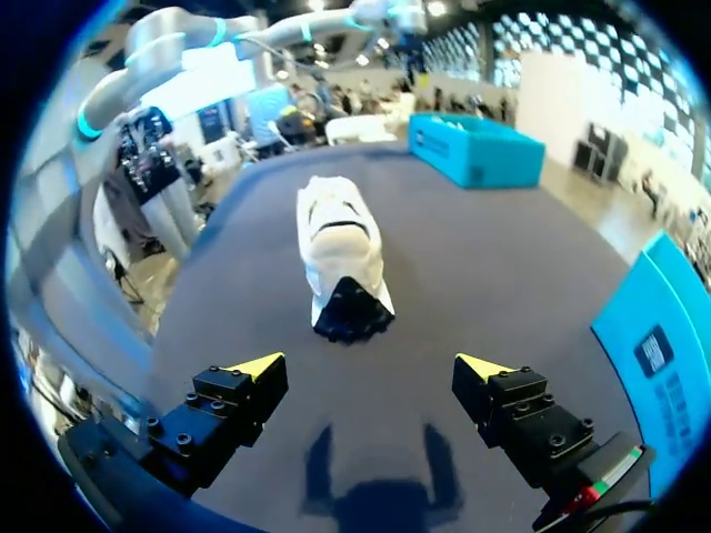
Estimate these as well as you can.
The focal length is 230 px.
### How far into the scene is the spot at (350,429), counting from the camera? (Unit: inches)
~7.0 in

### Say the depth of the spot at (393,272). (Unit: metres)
~0.321 m

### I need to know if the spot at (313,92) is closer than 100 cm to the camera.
no

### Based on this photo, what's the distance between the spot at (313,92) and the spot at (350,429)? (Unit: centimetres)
~374.0 cm

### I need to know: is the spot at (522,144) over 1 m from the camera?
no

